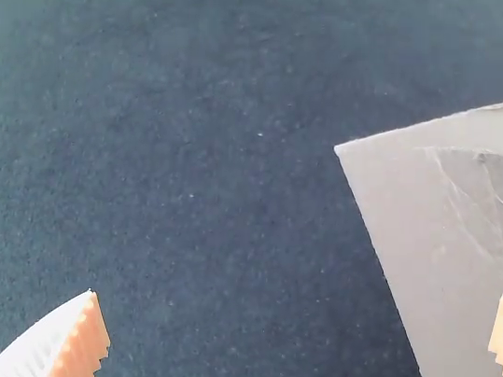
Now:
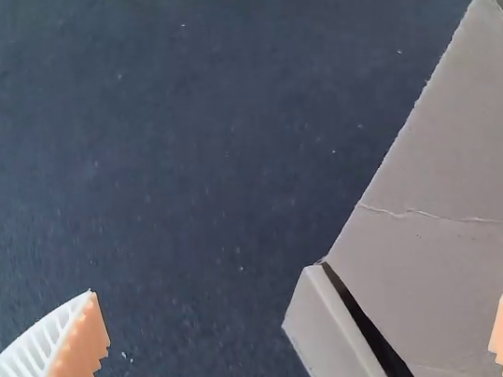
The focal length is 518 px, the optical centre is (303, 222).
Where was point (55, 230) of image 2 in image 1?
out of view
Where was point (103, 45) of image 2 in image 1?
[167, 150]
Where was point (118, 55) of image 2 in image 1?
[186, 166]
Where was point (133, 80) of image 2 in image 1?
[207, 202]
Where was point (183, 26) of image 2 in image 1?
[259, 134]
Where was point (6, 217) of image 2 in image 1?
hidden
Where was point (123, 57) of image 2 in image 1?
[193, 169]
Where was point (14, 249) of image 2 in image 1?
out of view
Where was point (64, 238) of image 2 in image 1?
out of view
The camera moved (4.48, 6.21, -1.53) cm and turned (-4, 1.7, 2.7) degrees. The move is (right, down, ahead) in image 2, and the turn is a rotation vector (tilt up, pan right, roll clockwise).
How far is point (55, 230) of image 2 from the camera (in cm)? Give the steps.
In image 1: out of view, so can't triangulate
Estimated depth: about 25.7 cm
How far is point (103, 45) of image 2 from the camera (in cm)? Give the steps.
In image 1: (167, 150)
Lens distortion: too large to triangulate
Estimated depth: about 31.6 cm
